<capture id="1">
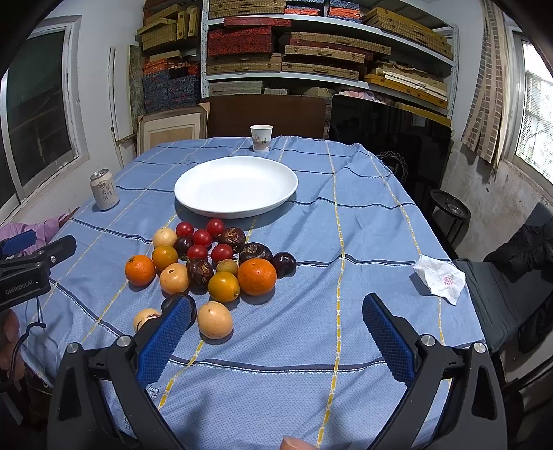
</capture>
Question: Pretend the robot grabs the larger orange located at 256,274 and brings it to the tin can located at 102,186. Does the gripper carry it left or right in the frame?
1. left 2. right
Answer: 1

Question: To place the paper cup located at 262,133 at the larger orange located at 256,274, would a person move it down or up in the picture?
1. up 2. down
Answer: 2

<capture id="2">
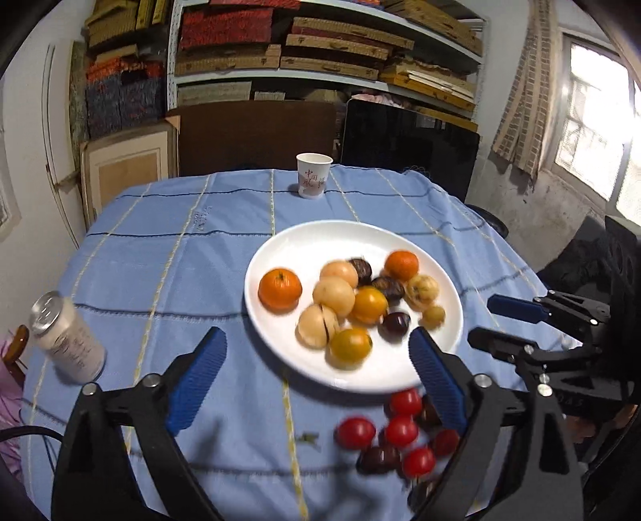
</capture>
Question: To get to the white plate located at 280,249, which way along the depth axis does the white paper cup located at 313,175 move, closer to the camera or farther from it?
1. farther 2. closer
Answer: 2

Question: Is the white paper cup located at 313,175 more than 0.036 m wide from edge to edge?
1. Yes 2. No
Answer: 1

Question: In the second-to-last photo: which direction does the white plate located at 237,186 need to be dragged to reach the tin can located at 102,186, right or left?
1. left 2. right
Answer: 1

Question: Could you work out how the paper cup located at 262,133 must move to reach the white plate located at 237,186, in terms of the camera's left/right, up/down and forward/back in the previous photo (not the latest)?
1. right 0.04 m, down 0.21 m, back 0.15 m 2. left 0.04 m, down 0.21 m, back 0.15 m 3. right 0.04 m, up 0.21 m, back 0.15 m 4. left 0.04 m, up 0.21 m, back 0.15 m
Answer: 2

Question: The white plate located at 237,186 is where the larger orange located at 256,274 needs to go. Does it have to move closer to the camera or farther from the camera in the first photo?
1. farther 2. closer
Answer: 1

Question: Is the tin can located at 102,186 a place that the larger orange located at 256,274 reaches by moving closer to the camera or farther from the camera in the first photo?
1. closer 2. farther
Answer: 2

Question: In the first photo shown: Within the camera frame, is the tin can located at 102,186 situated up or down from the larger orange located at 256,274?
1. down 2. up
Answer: 2

